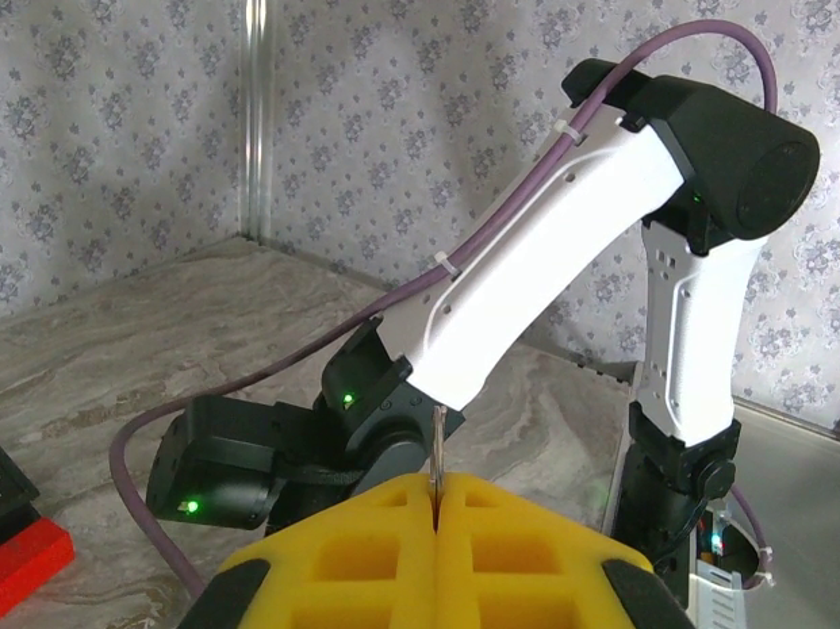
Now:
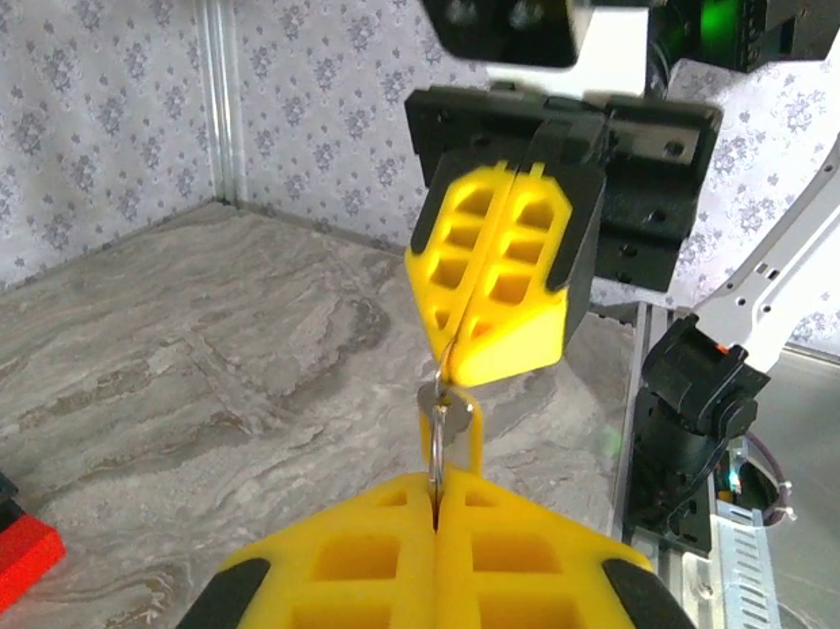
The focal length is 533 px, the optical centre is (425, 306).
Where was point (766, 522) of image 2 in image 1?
[745, 586]
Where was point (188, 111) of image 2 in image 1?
[223, 152]
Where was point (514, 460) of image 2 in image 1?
hidden
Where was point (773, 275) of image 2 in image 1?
moved
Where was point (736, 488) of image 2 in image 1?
[718, 550]
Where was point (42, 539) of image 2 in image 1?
[55, 541]
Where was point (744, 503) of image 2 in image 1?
[726, 566]
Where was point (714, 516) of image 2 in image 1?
[694, 575]
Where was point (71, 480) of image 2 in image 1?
[85, 489]
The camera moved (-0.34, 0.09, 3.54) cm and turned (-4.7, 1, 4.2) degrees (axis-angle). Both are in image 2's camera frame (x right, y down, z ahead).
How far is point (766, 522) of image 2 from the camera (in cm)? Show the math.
In image 1: (745, 586)
Lens distortion: small
Without the rotation = (745, 586) rotated by (4.7, -1, -4.2) degrees = (738, 508)
Shift in x = 738 - 766 = -28 px
Pixels from centre = 738 - 425 = 313 px
Depth = (focal length * move right - pixels from centre * move ahead) / shift = (533 * (-0.34) - 313 * 3.54) / (-28) = (-181.22 - 1108.02) / (-28) = -1289.24 / (-28) = 46.0 cm
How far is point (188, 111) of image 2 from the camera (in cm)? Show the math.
In image 1: (223, 152)
Lens distortion: small
Without the rotation = (223, 152) rotated by (4.7, -1, -4.2) degrees = (194, 118)
Shift in y = 118 - 111 = 7 px, too small to triangulate
Depth by eye ~ 84.8 cm
